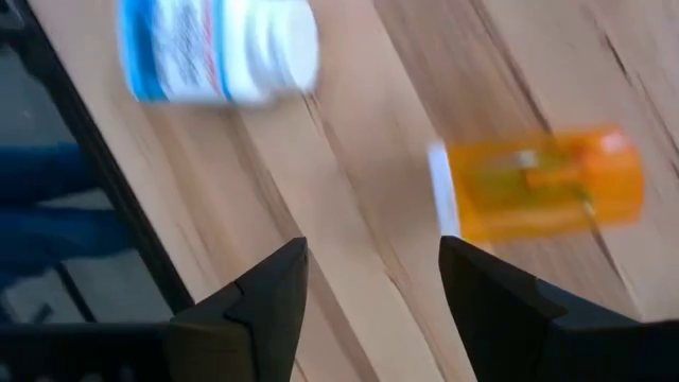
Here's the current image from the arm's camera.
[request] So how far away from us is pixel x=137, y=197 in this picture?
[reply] Looks like 21.7 cm.
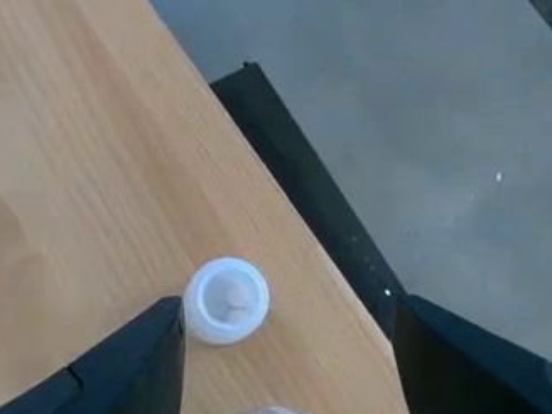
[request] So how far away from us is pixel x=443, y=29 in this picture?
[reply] Looks like 156.6 cm.
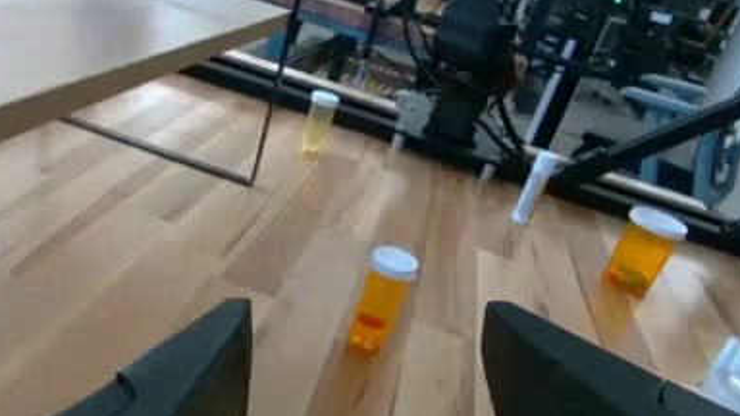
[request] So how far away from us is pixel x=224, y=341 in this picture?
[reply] Looks like 8.4 cm.
